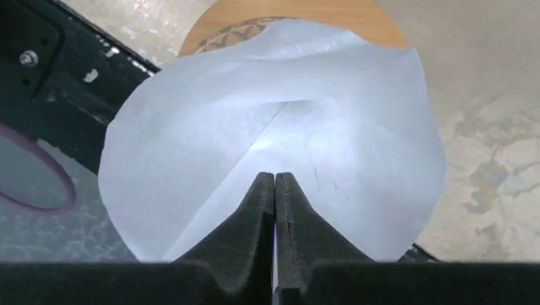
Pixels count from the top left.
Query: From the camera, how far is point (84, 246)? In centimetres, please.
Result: Around 44.4 centimetres
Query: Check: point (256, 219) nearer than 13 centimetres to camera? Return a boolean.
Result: True
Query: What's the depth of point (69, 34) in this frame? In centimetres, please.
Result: Around 37.1 centimetres
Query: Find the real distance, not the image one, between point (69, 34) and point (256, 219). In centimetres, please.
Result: Around 33.1 centimetres
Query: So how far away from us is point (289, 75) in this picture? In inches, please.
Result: Around 6.2 inches
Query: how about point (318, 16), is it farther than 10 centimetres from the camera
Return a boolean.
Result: True
